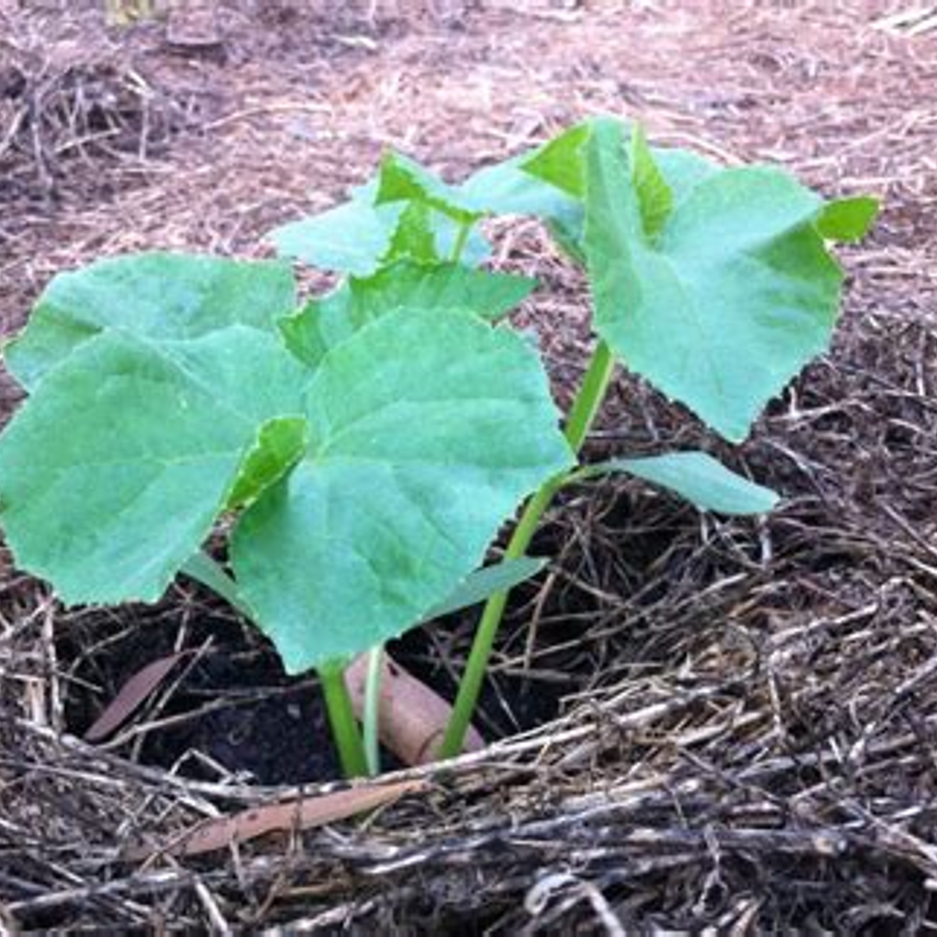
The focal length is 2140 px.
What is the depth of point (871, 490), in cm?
51.1
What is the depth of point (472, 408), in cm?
39.3
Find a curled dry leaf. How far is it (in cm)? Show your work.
Pixel: (292, 816)
Edge pixels: (173, 851), (426, 781)
Apparent span = sqrt((426 - 173)^2 + (851 - 781)^2) = 263 px
True span ≈ 5.1 cm
Depth = focal length * true span / apparent span = 2140 * 5.1 / 263 = 41.5 cm
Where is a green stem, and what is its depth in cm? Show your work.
Pixel: (519, 545)
Edge pixels: (440, 758), (606, 347)
Apparent span = sqrt((606 - 440)^2 + (758 - 347)^2) = 443 px
True span ≈ 9.3 cm
Depth = focal length * true span / apparent span = 2140 * 9.3 / 443 = 44.9 cm
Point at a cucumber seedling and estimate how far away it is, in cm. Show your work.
Pixel: (400, 391)
Edge pixels: (7, 522), (862, 234)
Apparent span = sqrt((862 - 7)^2 + (522 - 234)^2) = 902 px
True span ≈ 16.9 cm
Depth = focal length * true span / apparent span = 2140 * 16.9 / 902 = 40.1 cm
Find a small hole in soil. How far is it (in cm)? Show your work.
Pixel: (257, 691)
Edge pixels: (71, 691), (577, 685)
Apparent span = sqrt((577 - 71)^2 + (691 - 685)^2) = 506 px
True span ≈ 11.7 cm
Depth = focal length * true span / apparent span = 2140 * 11.7 / 506 = 49.5 cm
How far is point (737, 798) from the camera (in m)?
0.40
